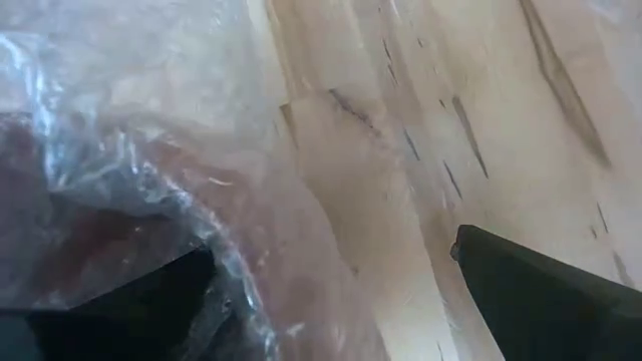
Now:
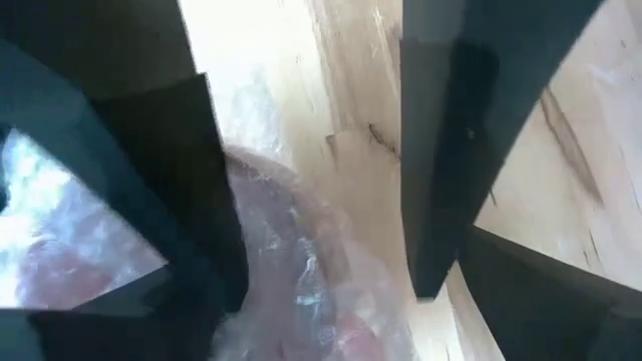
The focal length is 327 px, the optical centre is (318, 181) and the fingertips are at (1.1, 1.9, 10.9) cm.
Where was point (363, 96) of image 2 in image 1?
[322, 56]
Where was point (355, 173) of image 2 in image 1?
[318, 150]
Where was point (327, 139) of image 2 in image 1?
[281, 110]
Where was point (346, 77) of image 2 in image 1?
[300, 32]
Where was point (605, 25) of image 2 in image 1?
out of view
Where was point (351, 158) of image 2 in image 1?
[312, 130]
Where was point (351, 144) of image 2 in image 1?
[311, 113]
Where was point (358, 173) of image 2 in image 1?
[323, 148]
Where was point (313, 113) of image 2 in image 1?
[261, 80]
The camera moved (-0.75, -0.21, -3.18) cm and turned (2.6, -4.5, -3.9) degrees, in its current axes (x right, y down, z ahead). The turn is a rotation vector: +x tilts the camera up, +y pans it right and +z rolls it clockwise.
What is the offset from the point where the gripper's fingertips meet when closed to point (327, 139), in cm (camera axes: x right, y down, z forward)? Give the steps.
In image 1: (281, 110)
Lens distortion: small
Without the rotation = (281, 110) rotated by (-2.6, 4.5, 3.9) degrees = (311, 124)
Shift in x = 311 - 327 = -16 px
Pixels from centre = 311 - 318 = -7 px
Depth = (focal length * move right - pixels from centre * move ahead) / shift = (327 * (-0.75) - (-7) * (-3.18)) / (-16) = (-245.25 - 22.26) / (-16) = -267.51 / (-16) = 16.7 cm
Right of the camera = (x - centre x) * depth / focal length = (327 - 318) * 16.7 / 327 = 0.5 cm
Down from the camera = (y - centre y) * depth / focal length = (139 - 181) * 16.7 / 327 = -2.1 cm
Offset = (right, down, depth) - fingertips = (0.5, -2.1, 16.7) - (1.1, 1.9, 10.9) = (-0.6, -4.0, 5.8) cm
If I closed now, would that point be between the fingertips? no
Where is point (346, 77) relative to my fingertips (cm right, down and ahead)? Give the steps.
In image 1: (300, 32)
Lens distortion: small
Without the rotation = (300, 32) rotated by (-2.6, 4.5, 3.9) degrees = (335, 50)
Shift in y = 50 - 77 = -27 px
Pixels from centre = 50 - 181 = -131 px
Depth = (focal length * move down - pixels from centre * move ahead) / shift = (327 * (-0.21) - (-131) * (-3.18)) / (-27) = (-68.67 - 416.58) / (-27) = -485.25 / (-27) = 18.0 cm
Right of the camera = (x - centre x) * depth / focal length = (346 - 318) * 18.0 / 327 = 1.5 cm
Down from the camera = (y - centre y) * depth / focal length = (77 - 181) * 18.0 / 327 = -5.7 cm
Offset = (right, down, depth) - fingertips = (1.5, -5.7, 18.0) - (1.1, 1.9, 10.9) = (0.4, -7.6, 7.1) cm
If I closed now, would that point be between the fingertips? no
